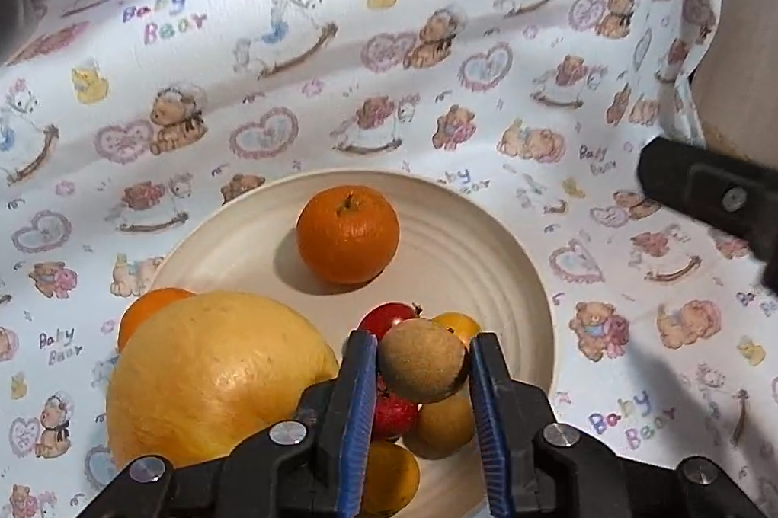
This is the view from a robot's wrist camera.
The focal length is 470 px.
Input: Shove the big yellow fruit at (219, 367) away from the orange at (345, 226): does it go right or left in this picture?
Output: Left.
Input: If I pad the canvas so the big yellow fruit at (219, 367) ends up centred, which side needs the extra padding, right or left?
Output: Left.
